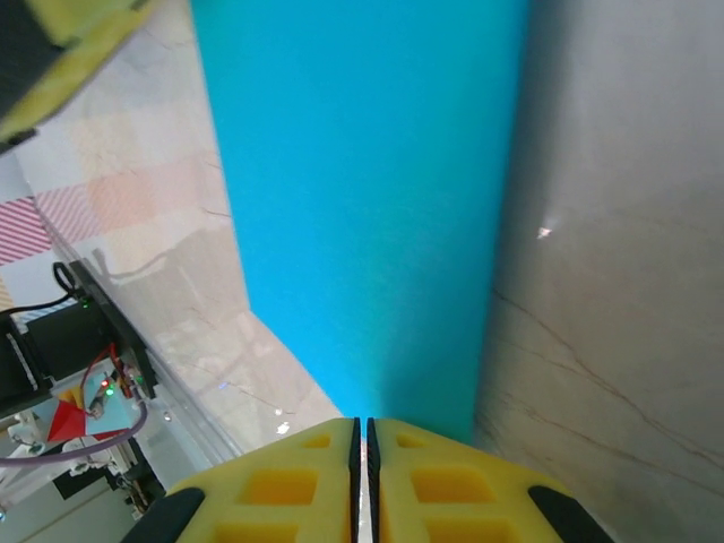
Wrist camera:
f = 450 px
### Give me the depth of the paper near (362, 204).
89 mm.

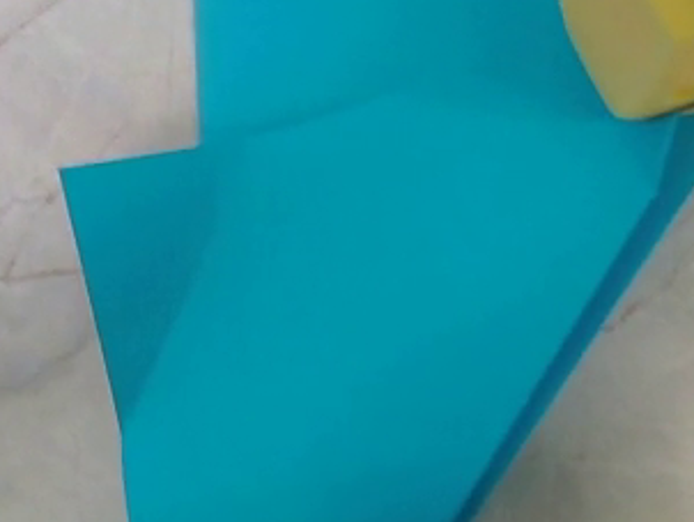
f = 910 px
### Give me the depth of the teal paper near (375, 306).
134 mm.

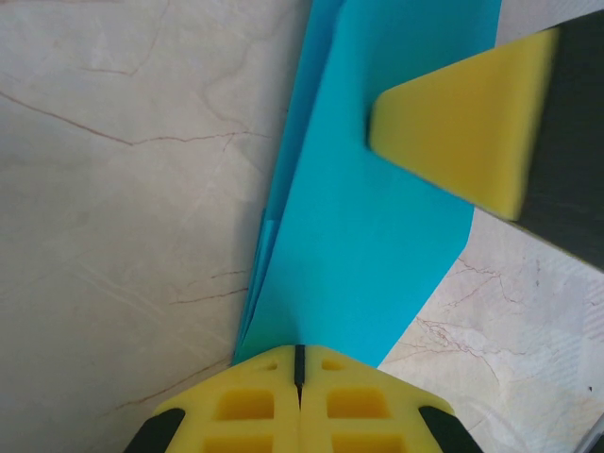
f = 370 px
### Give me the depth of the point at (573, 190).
65 mm.

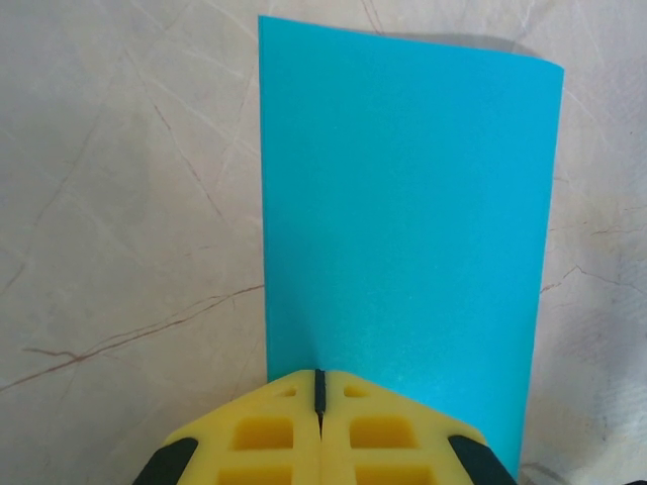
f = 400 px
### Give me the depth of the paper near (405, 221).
102 mm.

